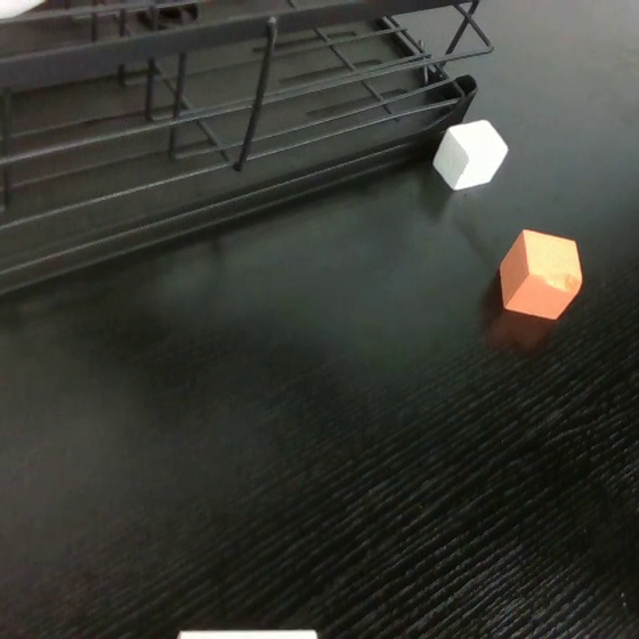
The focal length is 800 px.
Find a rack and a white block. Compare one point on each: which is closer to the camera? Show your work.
Rack: pixel (140, 176), depth ≈ 44.9 cm
White block: pixel (471, 152), depth ≈ 53.4 cm
Depths: 44.9 < 53.4
Answer: rack
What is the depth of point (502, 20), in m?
0.729
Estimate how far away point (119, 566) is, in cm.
33.5
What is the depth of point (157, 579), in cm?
33.7
